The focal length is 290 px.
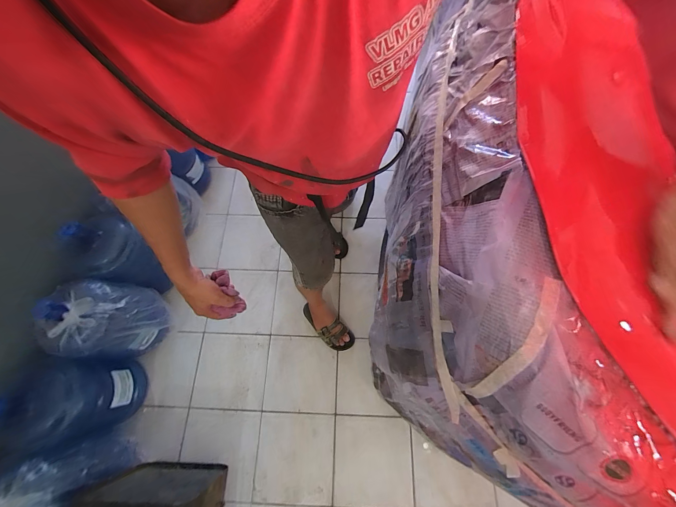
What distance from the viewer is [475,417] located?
0.464 metres

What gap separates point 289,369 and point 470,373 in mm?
924

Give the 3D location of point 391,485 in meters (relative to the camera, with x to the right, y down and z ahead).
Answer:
(0.198, 0.849, 1.045)

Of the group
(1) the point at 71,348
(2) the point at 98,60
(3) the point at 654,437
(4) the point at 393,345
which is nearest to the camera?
(2) the point at 98,60

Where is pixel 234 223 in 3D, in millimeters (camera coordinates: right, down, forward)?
(-526, -153, 1448)

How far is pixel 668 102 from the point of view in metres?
0.275

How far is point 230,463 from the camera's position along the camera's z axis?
3.393 feet

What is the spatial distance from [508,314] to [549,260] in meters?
0.089

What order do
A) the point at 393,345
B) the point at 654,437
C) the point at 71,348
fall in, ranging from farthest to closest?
the point at 71,348
the point at 393,345
the point at 654,437

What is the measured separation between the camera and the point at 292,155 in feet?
1.167

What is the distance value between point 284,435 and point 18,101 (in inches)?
47.36

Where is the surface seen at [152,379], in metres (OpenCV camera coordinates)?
(-0.755, 0.513, 1.164)

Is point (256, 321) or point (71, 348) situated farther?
point (256, 321)

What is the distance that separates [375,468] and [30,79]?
1.319 meters

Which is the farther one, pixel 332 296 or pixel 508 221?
pixel 332 296

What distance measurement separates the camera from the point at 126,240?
1104 millimetres

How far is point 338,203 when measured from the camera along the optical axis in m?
0.589

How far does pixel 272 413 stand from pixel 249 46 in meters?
1.236

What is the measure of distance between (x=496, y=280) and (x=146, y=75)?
0.416m

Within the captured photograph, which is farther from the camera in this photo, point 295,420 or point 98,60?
point 295,420

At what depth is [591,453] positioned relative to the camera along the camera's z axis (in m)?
0.328

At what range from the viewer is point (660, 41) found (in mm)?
260

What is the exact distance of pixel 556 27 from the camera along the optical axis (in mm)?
553
